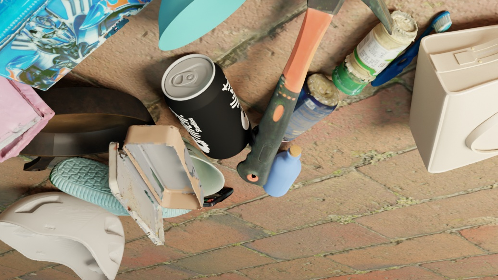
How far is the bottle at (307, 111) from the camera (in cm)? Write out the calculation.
Edges: (317, 73), (289, 141)
Real size ≈ 10.0 cm
Size in the image = sqrt((317 - 289)^2 + (141 - 73)^2) = 74 px
Focal length ≈ 440 px
Distance from the camera = focal length * real size / size in the image = 440 * 10.0 / 74 = 59.5 cm
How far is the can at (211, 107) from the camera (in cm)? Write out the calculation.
Edges: (177, 59), (233, 156)
Real size ≈ 14.8 cm
Size in the image = sqrt((233 - 177)^2 + (156 - 59)^2) = 112 px
Distance from the camera = focal length * real size / size in the image = 440 * 14.8 / 112 = 58.1 cm
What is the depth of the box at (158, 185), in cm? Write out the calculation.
Edges: (155, 125), (155, 245)
Real size ≈ 17.3 cm
Size in the image = 245 - 125 = 120 px
Distance from the camera = focal length * real size / size in the image = 440 * 17.3 / 120 = 63.4 cm
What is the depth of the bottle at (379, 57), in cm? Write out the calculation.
Edges: (411, 16), (339, 90)
Real size ≈ 11.5 cm
Size in the image = sqrt((411 - 339)^2 + (90 - 16)^2) = 103 px
Distance from the camera = focal length * real size / size in the image = 440 * 11.5 / 103 = 49.1 cm
